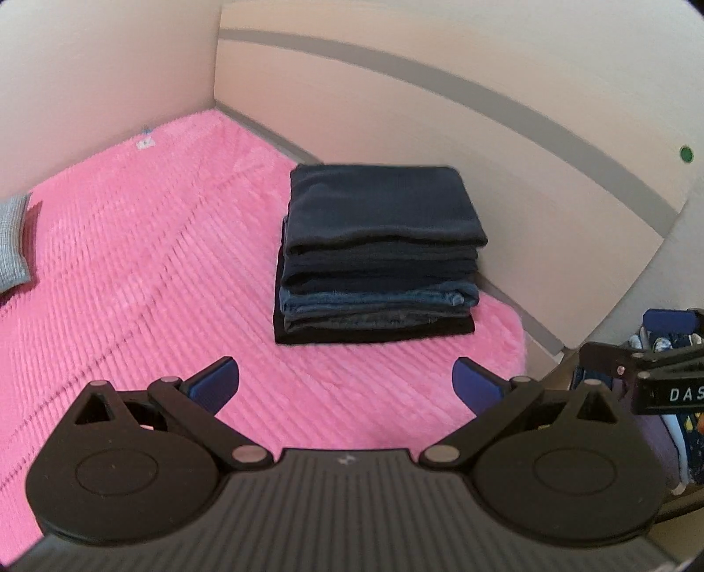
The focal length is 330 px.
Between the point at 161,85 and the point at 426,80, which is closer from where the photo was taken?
the point at 426,80

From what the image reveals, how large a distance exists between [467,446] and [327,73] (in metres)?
0.88

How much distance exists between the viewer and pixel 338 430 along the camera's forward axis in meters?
0.45

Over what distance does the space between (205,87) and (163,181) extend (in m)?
0.63

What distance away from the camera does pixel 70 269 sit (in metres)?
0.58

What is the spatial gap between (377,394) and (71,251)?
0.80 metres

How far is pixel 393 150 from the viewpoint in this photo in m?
0.69

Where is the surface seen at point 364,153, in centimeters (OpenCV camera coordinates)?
(4.1, -31.5, 75.0)

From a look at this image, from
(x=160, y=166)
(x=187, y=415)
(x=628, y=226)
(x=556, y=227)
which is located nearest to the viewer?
(x=187, y=415)

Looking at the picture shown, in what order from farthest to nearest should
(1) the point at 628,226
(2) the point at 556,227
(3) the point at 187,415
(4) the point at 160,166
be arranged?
1. (4) the point at 160,166
2. (2) the point at 556,227
3. (1) the point at 628,226
4. (3) the point at 187,415

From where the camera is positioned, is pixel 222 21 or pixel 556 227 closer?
pixel 556 227

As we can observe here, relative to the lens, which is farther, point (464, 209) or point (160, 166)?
point (160, 166)

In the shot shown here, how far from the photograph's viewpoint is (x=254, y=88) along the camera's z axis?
0.96 metres

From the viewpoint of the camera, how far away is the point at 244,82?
0.99 meters

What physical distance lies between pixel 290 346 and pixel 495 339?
37.6 centimetres

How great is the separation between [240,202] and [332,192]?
1.239 feet

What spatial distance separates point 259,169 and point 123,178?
461 millimetres

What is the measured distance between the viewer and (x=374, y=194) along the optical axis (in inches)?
19.13

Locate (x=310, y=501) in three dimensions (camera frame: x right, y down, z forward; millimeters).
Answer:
(-7, 39, 49)

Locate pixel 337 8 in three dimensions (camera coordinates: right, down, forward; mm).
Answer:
(-26, -680, 598)

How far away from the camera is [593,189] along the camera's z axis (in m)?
0.40

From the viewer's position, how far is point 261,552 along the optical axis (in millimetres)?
36

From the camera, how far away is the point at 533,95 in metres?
0.41
